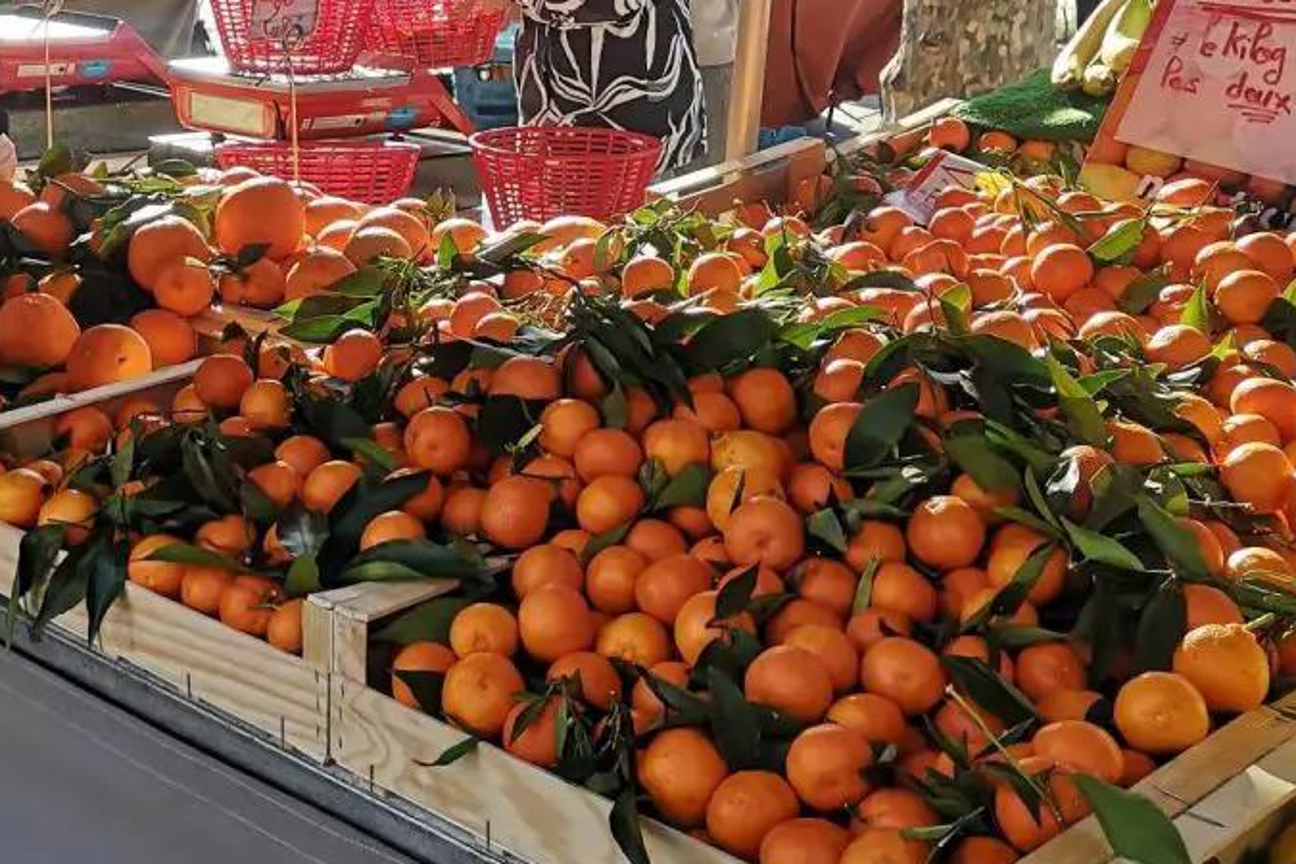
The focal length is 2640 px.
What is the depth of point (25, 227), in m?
2.653
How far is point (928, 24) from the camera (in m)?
5.079
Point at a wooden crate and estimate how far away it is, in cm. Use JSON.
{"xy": [162, 619], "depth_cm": 205.7}
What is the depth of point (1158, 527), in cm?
189.6
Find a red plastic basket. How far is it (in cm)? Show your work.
Pixel: (335, 168)
Endpoints: (219, 156), (415, 175)
Size in the image = √((415 - 219)² + (175 - 156)²) = 197 px
Physical size ≈ 28.0 cm
Distance = focal length × physical size / size in the image = 2640 × 28.0 / 197 = 375.2 cm
